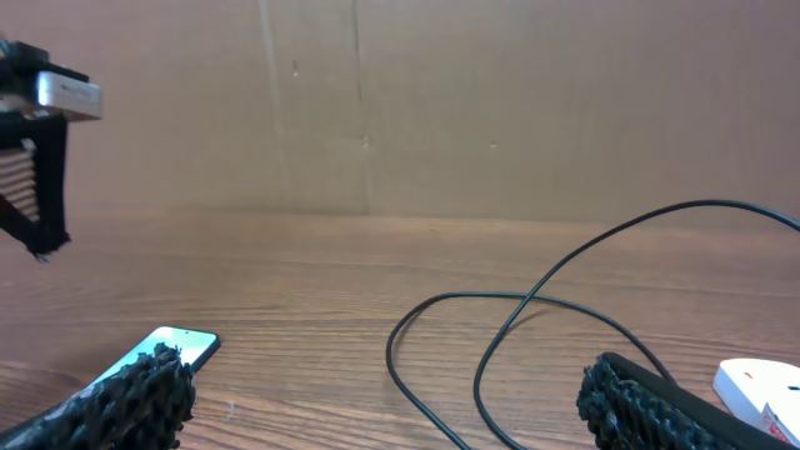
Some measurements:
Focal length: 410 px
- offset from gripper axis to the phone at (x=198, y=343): 0.187 meters to the left / 0.188 meters down
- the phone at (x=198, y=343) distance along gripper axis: 0.224 meters
